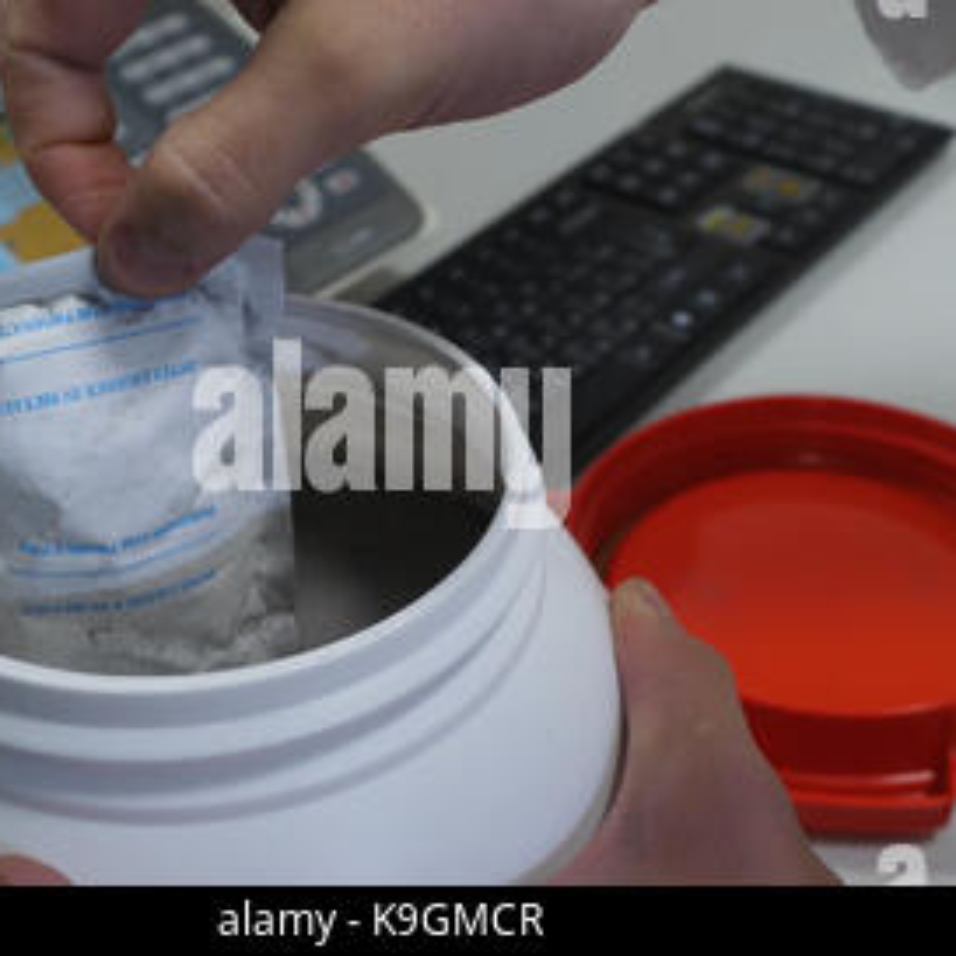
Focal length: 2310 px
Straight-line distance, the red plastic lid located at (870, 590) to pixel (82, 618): 8.9 in.
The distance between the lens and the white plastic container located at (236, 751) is 14.9 in.
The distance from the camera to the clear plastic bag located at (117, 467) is 16.3 in.
